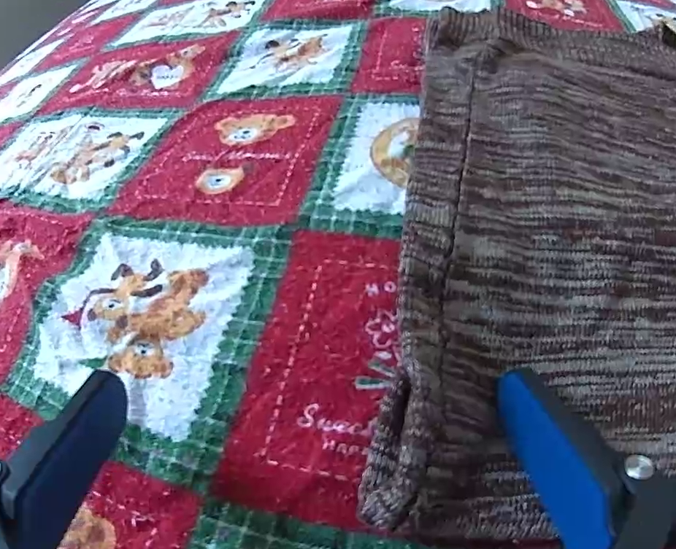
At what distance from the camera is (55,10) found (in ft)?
3.513

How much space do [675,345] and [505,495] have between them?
0.228ft

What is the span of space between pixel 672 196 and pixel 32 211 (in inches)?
11.32

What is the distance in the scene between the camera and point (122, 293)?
14.7 cm

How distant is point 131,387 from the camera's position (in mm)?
123

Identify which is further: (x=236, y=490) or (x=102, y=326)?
(x=102, y=326)

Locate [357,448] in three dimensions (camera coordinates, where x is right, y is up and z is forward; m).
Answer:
(0.005, -0.044, 0.108)

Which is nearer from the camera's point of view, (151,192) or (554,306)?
(554,306)

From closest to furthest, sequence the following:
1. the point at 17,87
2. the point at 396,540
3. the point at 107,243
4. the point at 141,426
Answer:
the point at 396,540 → the point at 141,426 → the point at 107,243 → the point at 17,87

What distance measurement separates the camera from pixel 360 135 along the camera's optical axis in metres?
0.186

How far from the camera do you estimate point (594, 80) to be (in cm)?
18.1

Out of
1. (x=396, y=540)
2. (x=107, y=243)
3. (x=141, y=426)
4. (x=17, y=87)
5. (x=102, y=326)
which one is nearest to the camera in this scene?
(x=396, y=540)

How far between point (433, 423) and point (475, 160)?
92 mm

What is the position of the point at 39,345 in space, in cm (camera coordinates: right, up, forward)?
(-10.8, -2.8, 13.5)

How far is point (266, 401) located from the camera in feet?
0.389

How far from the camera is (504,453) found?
97mm

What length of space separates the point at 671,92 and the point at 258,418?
0.807 feet

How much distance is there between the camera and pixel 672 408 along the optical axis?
0.307 feet

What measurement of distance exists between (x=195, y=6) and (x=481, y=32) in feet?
0.915

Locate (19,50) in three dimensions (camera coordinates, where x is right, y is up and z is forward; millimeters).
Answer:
(-982, 684, 987)

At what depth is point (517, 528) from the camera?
86 millimetres

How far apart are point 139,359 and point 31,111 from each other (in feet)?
0.883

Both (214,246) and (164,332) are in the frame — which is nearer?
(164,332)
